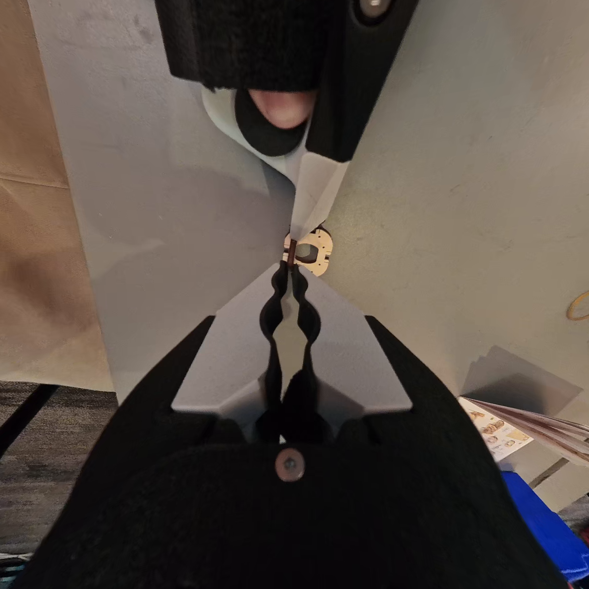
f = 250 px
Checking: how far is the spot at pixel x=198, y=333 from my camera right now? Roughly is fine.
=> Roughly 0.09 m
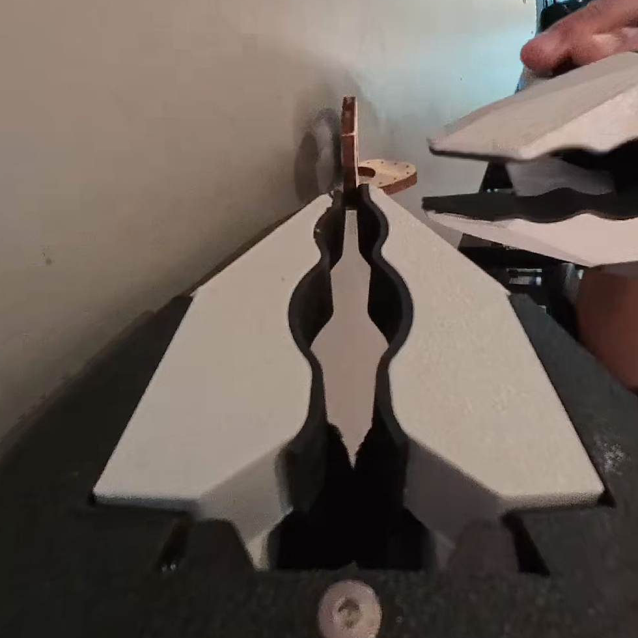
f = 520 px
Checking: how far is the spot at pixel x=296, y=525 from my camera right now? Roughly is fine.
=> Roughly 0.16 m
